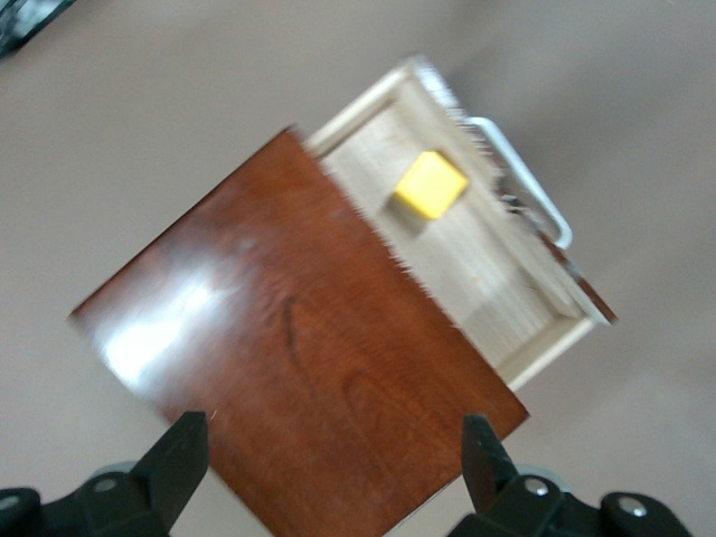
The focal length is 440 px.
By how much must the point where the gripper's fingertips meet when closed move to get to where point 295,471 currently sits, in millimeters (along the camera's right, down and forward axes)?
(-50, 120, 232)

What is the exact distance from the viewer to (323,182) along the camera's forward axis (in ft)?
1.228

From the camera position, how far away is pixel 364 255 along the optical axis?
1.250ft

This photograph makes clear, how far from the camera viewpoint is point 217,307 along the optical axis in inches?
14.98

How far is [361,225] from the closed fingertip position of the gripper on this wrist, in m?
0.239

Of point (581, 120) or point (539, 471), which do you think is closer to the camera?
point (581, 120)

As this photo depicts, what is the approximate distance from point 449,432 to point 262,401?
17.3cm

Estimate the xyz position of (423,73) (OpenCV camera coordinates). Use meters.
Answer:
(0.057, -0.183, 0.395)

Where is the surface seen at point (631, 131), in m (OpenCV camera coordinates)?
(0.375, -0.197, 0.596)

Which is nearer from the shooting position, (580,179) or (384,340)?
(384,340)

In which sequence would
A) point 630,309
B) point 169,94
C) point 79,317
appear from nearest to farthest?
point 79,317
point 169,94
point 630,309

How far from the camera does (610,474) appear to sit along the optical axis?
636mm

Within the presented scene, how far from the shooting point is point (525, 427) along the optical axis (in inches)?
24.61

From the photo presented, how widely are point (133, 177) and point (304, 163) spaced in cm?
32.7

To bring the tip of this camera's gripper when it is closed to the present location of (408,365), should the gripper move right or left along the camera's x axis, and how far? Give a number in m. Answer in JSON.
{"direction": "right", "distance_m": 0.053}

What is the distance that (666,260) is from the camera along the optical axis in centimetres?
61.3

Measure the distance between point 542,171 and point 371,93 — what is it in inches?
11.81

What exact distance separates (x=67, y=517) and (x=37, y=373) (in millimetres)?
626

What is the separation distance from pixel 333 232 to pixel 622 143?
46.7 cm

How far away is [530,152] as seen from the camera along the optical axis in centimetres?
59.4

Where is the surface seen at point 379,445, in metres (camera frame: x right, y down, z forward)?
(0.017, 0.158, 0.397)

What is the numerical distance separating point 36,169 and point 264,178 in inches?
15.83

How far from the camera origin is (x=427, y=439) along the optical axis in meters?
0.398

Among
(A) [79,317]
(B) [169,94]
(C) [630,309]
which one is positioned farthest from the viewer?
(C) [630,309]

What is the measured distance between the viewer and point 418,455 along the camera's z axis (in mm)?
399

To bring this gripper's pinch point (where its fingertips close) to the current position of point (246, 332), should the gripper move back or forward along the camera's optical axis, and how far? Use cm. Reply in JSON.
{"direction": "forward", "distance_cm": 21.9}
